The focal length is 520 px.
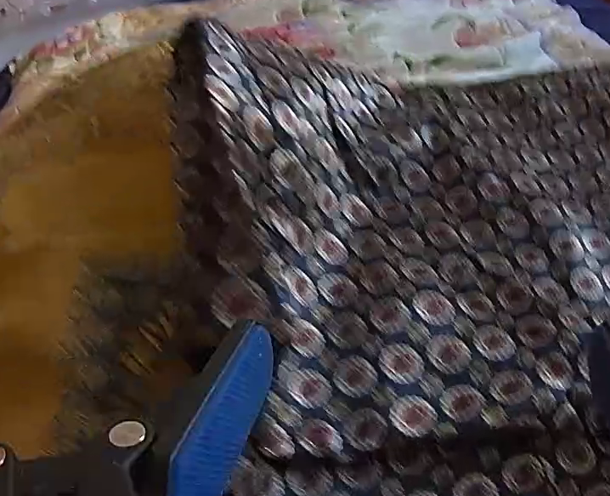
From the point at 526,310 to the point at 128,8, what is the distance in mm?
1957

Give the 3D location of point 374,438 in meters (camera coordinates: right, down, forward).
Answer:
(0.024, 0.073, 0.192)

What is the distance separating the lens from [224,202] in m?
0.208

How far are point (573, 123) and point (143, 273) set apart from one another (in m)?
0.266

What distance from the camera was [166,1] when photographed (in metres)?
1.773

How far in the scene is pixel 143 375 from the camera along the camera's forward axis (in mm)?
161

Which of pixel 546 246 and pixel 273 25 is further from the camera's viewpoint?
pixel 273 25

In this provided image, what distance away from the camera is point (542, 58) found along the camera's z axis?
0.850m

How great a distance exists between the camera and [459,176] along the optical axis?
273mm

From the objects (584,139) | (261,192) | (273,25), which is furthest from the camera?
(273,25)

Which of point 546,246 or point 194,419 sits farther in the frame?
point 546,246

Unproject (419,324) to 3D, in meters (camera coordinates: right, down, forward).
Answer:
(0.048, 0.033, 0.219)

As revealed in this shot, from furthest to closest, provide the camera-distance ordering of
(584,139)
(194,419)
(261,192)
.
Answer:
(584,139)
(261,192)
(194,419)

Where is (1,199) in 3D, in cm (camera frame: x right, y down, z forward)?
(-14.3, -1.8, 21.5)

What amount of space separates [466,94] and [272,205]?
18.0cm

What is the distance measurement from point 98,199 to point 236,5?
106.0cm

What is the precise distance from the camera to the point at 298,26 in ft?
3.304

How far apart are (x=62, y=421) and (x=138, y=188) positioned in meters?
0.100

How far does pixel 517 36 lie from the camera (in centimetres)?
92.1

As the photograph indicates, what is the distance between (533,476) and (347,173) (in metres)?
0.170

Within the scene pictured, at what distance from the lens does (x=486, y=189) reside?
264 millimetres

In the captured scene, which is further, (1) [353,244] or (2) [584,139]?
(2) [584,139]

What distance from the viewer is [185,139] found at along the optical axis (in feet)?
0.730
